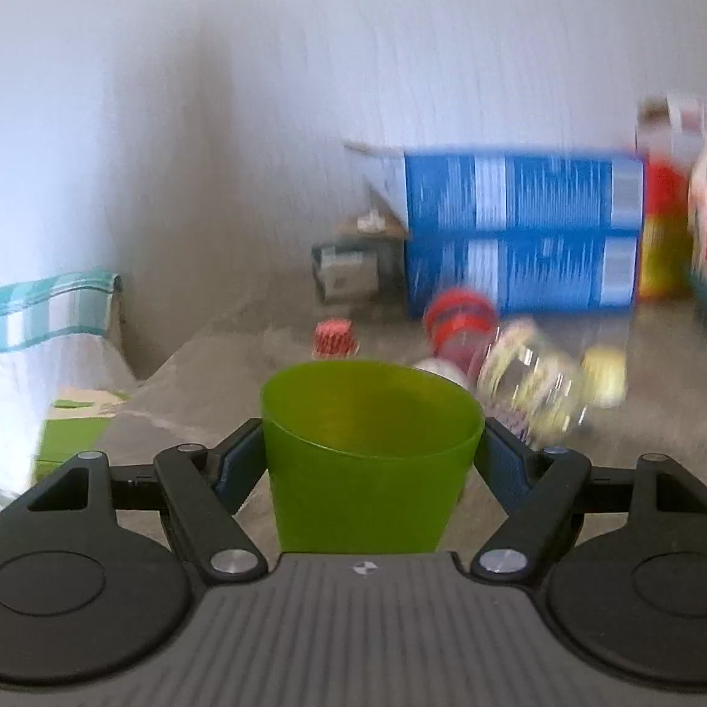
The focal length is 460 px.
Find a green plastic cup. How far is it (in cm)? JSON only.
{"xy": [344, 492], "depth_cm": 10.9}
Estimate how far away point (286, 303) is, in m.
0.679
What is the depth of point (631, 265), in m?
0.529
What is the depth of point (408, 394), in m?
0.157
